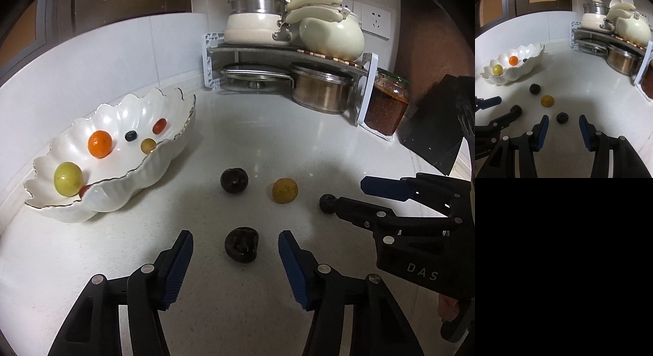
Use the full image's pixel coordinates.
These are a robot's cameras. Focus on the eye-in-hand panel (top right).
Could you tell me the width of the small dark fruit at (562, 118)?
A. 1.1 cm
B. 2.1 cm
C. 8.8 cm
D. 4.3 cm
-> B
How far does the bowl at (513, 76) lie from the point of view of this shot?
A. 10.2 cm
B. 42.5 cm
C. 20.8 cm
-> C
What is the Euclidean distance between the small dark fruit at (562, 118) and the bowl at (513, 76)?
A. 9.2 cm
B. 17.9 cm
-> B
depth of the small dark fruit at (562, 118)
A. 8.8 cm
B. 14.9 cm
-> B
